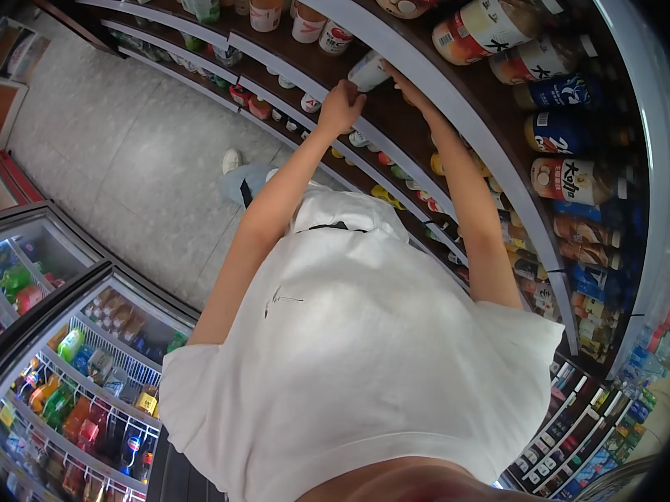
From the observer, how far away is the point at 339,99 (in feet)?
1.315

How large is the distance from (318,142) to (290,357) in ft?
1.089

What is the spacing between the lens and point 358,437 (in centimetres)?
14.6

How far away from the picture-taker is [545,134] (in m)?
0.262

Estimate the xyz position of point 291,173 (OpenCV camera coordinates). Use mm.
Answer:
(-63, -114, 364)

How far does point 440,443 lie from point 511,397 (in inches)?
3.07

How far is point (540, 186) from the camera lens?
0.311 meters

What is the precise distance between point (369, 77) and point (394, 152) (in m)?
0.204

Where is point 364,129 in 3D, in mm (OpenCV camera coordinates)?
(74, -287, 563)

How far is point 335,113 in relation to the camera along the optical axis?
1.314ft

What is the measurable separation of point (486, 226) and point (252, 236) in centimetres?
32.3

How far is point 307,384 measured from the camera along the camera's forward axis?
18.2 centimetres

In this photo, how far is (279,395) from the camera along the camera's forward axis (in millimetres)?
171

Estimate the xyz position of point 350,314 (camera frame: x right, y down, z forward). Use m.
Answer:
(0.014, 0.057, 0.228)

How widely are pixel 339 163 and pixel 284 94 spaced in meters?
0.429

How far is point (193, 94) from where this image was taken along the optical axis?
0.962 m

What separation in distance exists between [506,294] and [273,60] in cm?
62.2

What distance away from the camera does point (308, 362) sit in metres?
0.197
